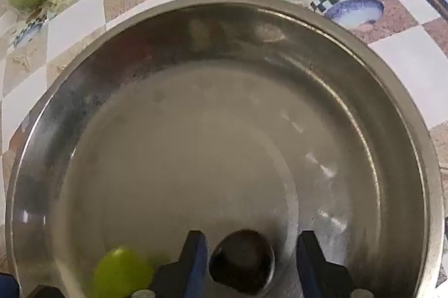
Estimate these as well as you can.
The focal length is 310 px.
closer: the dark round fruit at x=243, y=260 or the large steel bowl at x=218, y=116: the dark round fruit
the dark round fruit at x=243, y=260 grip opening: 0.026m
